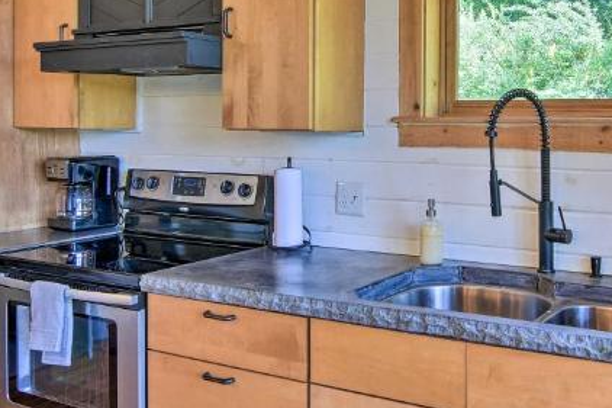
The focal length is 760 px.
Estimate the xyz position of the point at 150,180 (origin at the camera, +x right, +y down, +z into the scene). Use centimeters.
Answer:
(-59, -10, 312)

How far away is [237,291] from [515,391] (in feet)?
2.64

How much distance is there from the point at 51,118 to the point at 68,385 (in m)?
1.11

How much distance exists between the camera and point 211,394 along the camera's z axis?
2.22m

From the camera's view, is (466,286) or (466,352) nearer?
(466,352)

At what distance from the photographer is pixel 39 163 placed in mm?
3434

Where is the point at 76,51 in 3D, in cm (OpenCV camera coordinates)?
(-79, -54, 281)

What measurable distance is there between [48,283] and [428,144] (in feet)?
4.14

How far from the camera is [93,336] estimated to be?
2510mm

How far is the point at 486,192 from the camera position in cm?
232

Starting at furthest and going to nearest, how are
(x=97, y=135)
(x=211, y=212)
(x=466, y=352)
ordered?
(x=97, y=135)
(x=211, y=212)
(x=466, y=352)

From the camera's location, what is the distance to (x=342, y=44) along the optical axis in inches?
97.8

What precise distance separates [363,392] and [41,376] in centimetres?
126

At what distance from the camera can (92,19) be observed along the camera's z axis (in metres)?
2.99

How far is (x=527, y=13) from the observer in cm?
232

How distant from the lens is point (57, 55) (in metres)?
2.88

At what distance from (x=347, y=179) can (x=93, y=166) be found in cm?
117

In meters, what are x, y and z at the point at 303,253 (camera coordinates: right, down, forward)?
(0.01, 0.16, 2.62)

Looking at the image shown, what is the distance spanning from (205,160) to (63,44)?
656 millimetres

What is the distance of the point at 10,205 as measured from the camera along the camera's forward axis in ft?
10.9

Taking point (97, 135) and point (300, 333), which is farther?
point (97, 135)

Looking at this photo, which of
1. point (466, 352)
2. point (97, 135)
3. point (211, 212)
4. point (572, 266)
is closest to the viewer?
point (466, 352)

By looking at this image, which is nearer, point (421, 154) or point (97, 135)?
point (421, 154)
